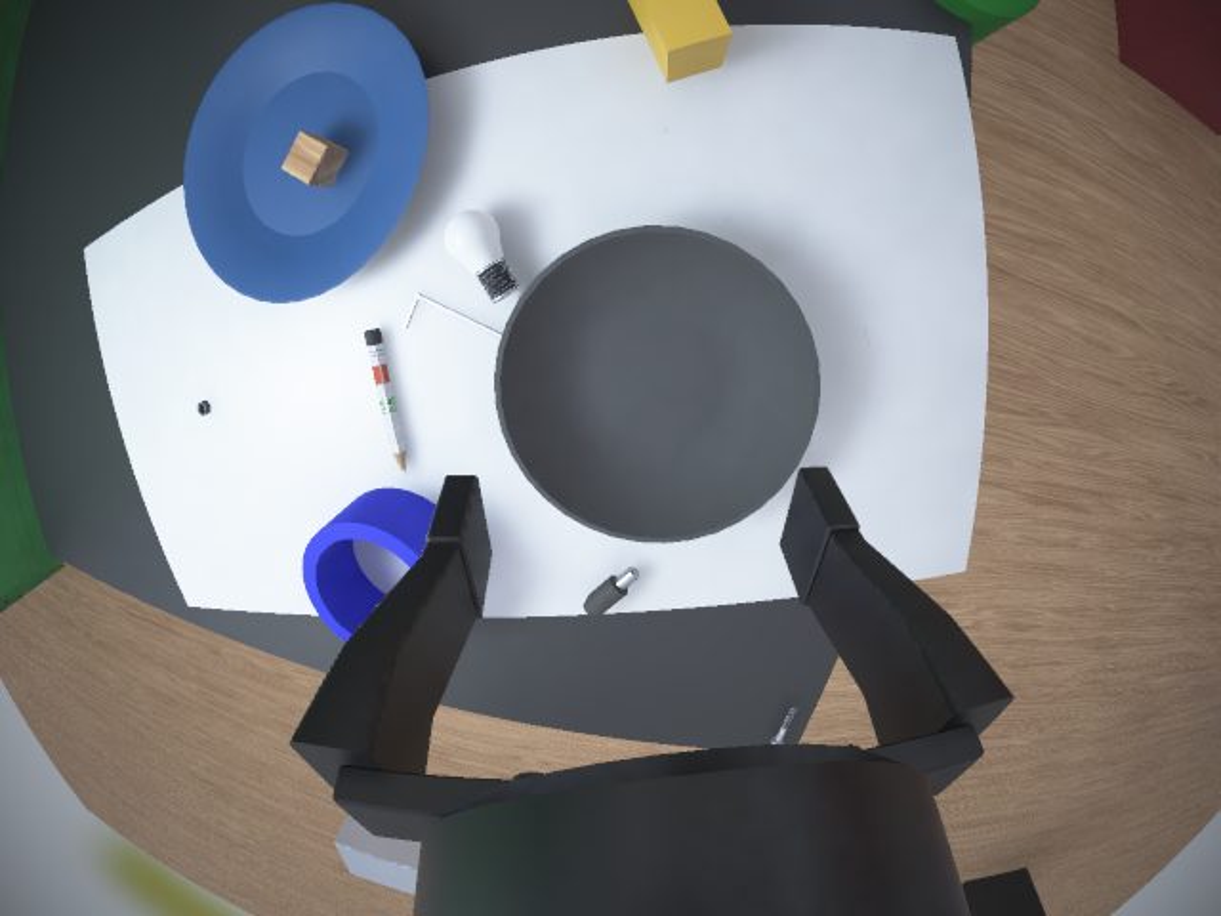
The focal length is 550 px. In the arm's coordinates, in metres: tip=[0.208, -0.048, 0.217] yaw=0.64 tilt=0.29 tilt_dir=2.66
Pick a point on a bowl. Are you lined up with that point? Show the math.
Bowl: at (657, 384)
Where the gripper would land: (653, 365)
Gap right in the picture ≈ 0.002 m
Gap up in the picture ≈ -0.010 m
Picture right, in the arm's axes = (cos(yaw), sin(yaw)) = (cos(0.64), sin(0.64)) = (0.802, 0.597)
Picture up, in the arm's axes = (-sin(yaw), cos(yaw)) = (-0.597, 0.802)
Move = gap right × picture right + gap up × picture up = 0.002 × (0.802, 0.597) + (-0.010) × (-0.597, 0.802) = (0.008, -0.007) m
New position = tip + move = (0.208, -0.048) + (0.008, -0.007) = (0.216, -0.055) m
Distance to move = √(0.008² + (-0.007)²) = 0.011 m
Lined up (within 0.02 m)? 0.011 < 0.02, so yes
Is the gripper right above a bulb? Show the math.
Bulb: at (481, 252)
Where the gripper would land: (653, 365)
Gap right in the picture ≈ -0.081 m
Gap up in the picture ≈ 0.058 m
Picture right, in the arm's axes = (cos(yaw), sin(yaw)) = (cos(0.64), sin(0.64)) = (0.802, 0.597)
Picture up, in the arm's axes = (-sin(yaw), cos(yaw)) = (-0.597, 0.802)
Move = gap right × picture right + gap up × picture up = -0.081 × (0.802, 0.597) + 0.058 × (-0.597, 0.802) = (-0.100, -0.002) m
New position = tip + move = (0.208, -0.048) + (-0.100, -0.002) = (0.108, -0.050) m
Distance to move = √((-0.100)² + (-0.002)²) = 0.100 m
Lined up (within 0.02 m)? 0.100 ≥ 0.02, so no
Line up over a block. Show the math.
Block: at (683, 35)
Where the gripper would land: (653, 365)
Gap right in the picture ≈ 0.013 m
Gap up in the picture ≈ 0.152 m
Picture right, in the arm's axes = (cos(yaw), sin(yaw)) = (cos(0.64), sin(0.64)) = (0.802, 0.597)
Picture up, in the arm's axes = (-sin(yaw), cos(yaw)) = (-0.597, 0.802)
Move = gap right × picture right + gap up × picture up = 0.013 × (0.802, 0.597) + 0.152 × (-0.597, 0.802) = (-0.080, 0.130) m
New position = tip + move = (0.208, -0.048) + (-0.080, 0.130) = (0.128, 0.082) m
Distance to move = √((-0.080)² + 0.130²) = 0.153 m
Lined up before moving (within 0.02 m)? 0.153 ≥ 0.02, so no
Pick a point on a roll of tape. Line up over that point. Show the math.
Roll of tape: at (340, 565)
Where the gripper would land: (653, 365)
Gap right in the picture ≈ -0.195 m
Gap up in the picture ≈ -0.123 m
Picture right, in the arm's axes = (cos(yaw), sin(yaw)) = (cos(0.64), sin(0.64)) = (0.802, 0.597)
Picture up, in the arm's axes = (-sin(yaw), cos(yaw)) = (-0.597, 0.802)
Move = gap right × picture right + gap up × picture up = -0.195 × (0.802, 0.597) + (-0.123) × (-0.597, 0.802) = (-0.083, -0.215) m
New position = tip + move = (0.208, -0.048) + (-0.083, -0.215) = (0.125, -0.263) m
Distance to move = √((-0.083)² + (-0.215)²) = 0.230 m
Lined up before moving (within 0.02 m)? 0.230 ≥ 0.02, so no
